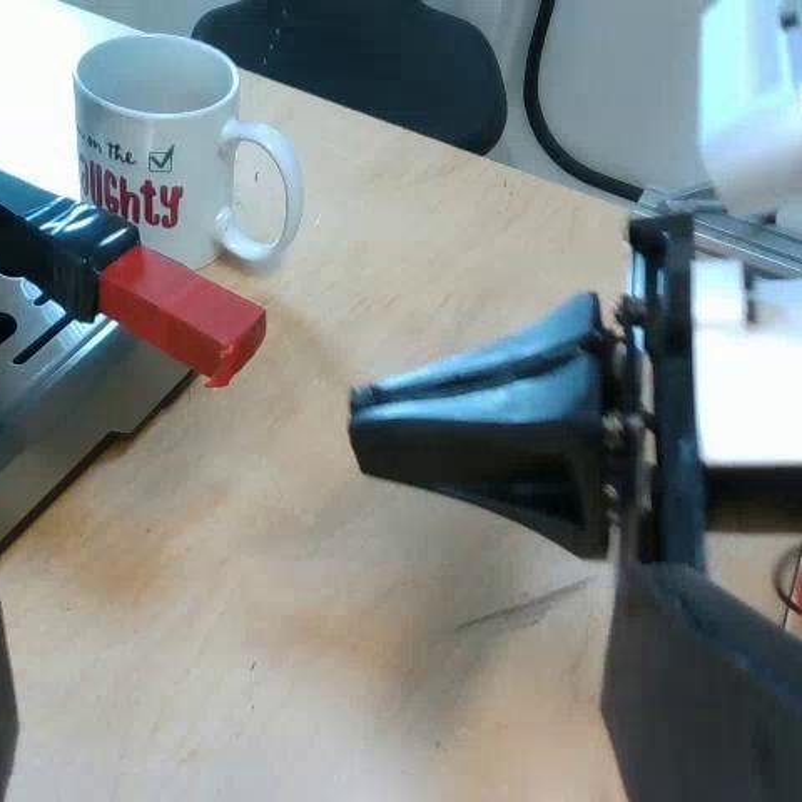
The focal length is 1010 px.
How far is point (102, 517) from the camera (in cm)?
42.3
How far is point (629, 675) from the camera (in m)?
0.11
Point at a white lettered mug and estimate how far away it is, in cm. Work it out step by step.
Location: (159, 142)
Endpoints: (77, 153), (290, 148)
Size in the image = √((290 − 77)² + (153 − 148)²) = 213 px
Real size ≈ 10.6 cm
Distance = focal length × real size ÷ size in the image = 1010 × 10.6 ÷ 213 = 50.3 cm
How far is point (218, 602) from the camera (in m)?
0.40
